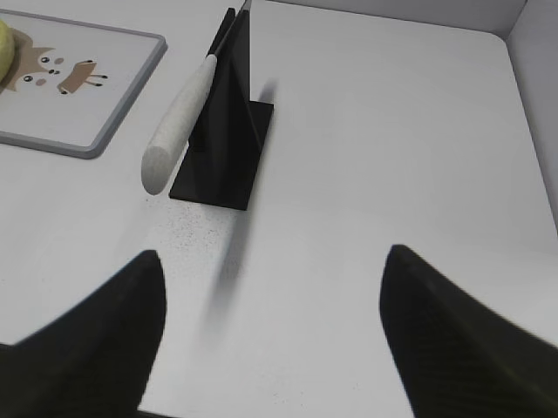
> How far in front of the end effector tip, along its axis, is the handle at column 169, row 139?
16.0 cm.
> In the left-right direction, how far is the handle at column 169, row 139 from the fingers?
6.4 cm to the left.
